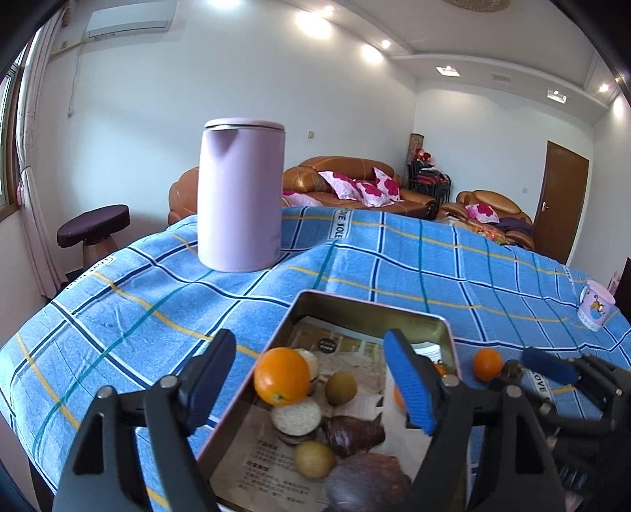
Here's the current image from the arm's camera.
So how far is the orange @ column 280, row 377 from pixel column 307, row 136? 279.3 cm.
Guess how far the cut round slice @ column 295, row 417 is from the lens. 13.0 cm.
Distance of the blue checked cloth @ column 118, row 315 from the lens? 20.1 cm.
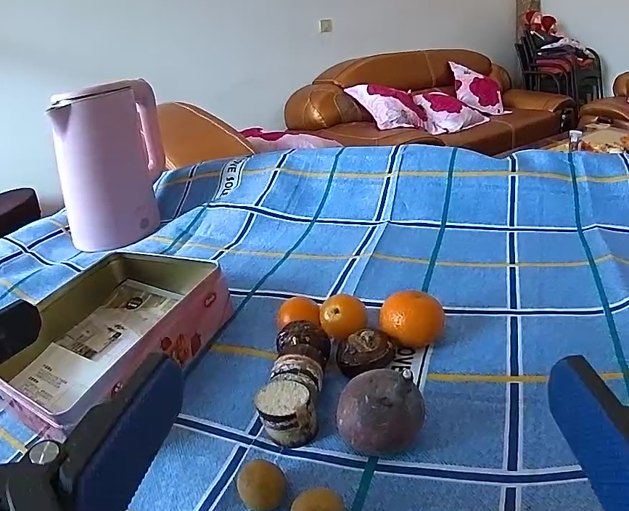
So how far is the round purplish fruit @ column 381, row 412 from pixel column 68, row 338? 31.0 cm.
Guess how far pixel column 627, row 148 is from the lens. 156.9 cm.
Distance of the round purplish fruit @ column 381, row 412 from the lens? 21.7 cm.
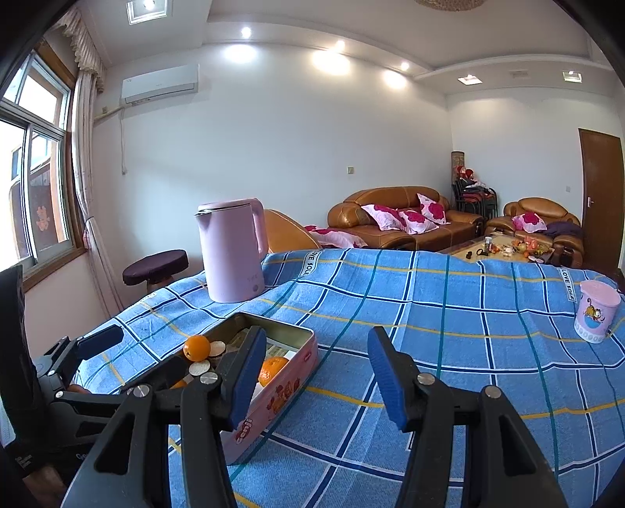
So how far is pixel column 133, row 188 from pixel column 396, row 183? 320.9 cm.
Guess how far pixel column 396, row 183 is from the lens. 308.8 cm.
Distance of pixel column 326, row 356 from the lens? 31.6 cm.
